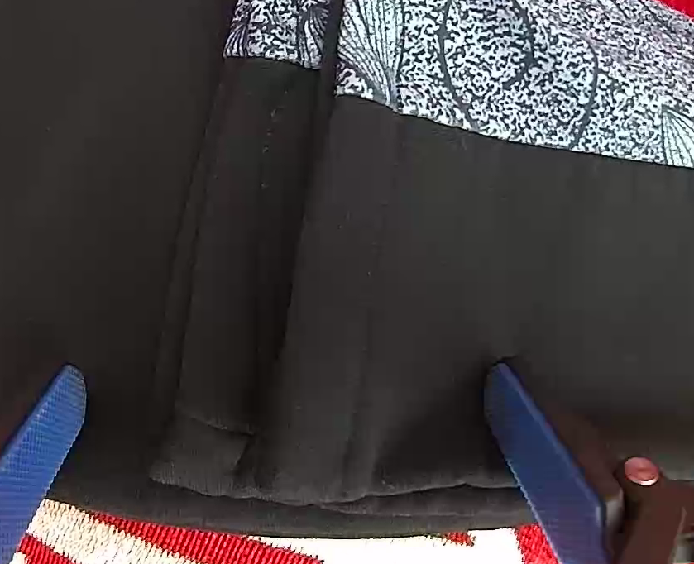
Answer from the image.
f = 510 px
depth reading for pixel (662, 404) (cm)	11.2
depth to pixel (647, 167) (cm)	12.0
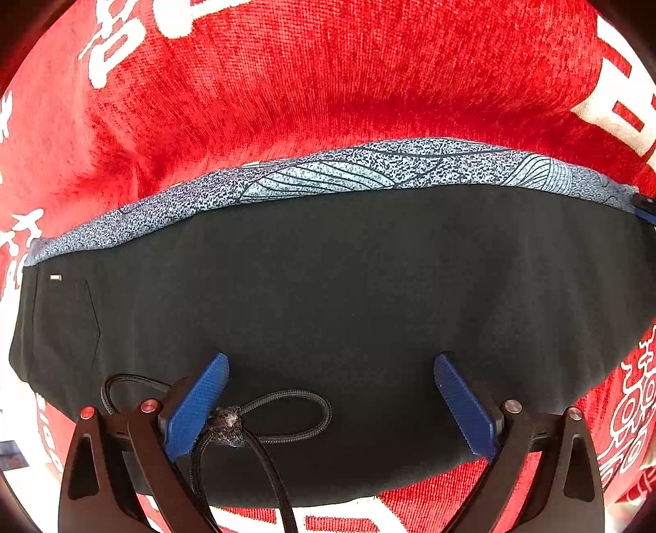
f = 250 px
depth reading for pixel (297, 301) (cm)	14.0
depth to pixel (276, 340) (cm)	13.6
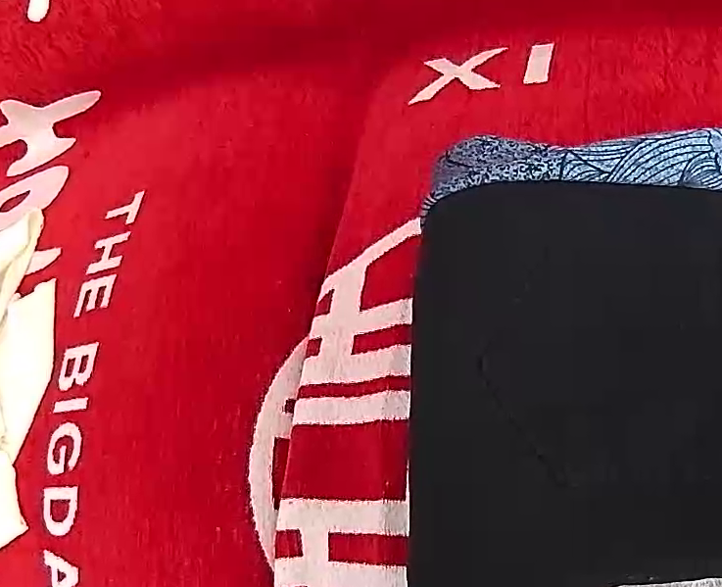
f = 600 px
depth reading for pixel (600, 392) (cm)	20.8
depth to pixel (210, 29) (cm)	45.8
